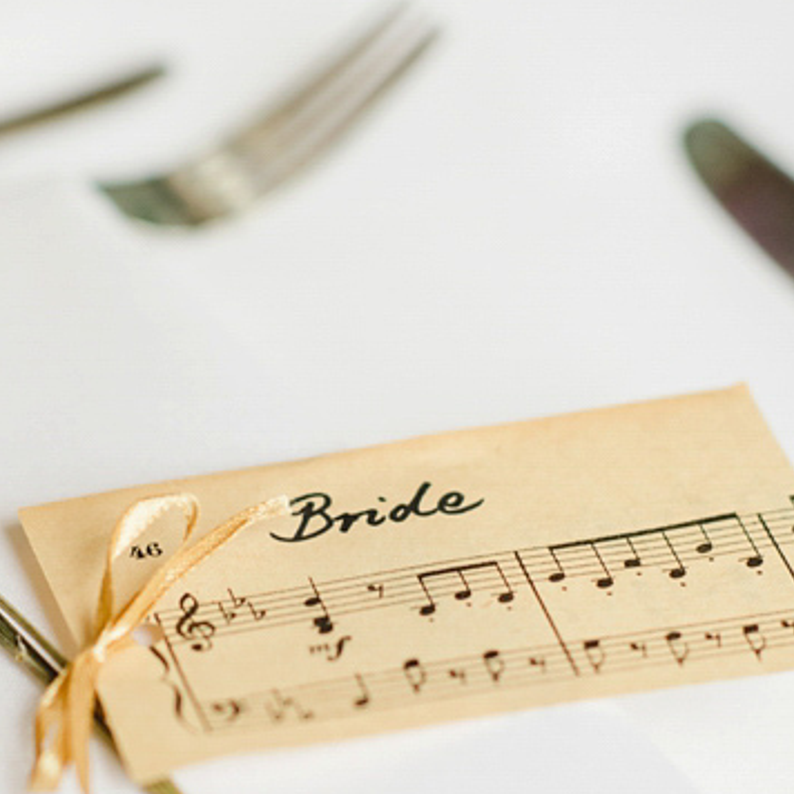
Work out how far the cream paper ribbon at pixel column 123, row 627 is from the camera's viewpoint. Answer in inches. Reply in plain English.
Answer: That's 8.3 in.
